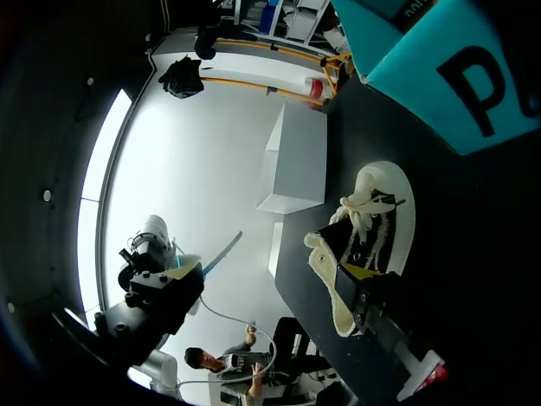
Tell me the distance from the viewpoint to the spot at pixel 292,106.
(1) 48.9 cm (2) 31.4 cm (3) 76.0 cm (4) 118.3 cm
(1) 48.9 cm
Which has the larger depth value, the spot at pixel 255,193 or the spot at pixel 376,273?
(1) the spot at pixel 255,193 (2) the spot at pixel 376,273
(1) the spot at pixel 255,193
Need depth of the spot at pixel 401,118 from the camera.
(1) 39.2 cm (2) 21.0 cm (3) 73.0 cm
(2) 21.0 cm
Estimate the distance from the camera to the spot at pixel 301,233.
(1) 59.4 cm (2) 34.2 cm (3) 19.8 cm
(1) 59.4 cm
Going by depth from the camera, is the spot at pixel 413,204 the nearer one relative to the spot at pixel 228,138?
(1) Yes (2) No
(1) Yes
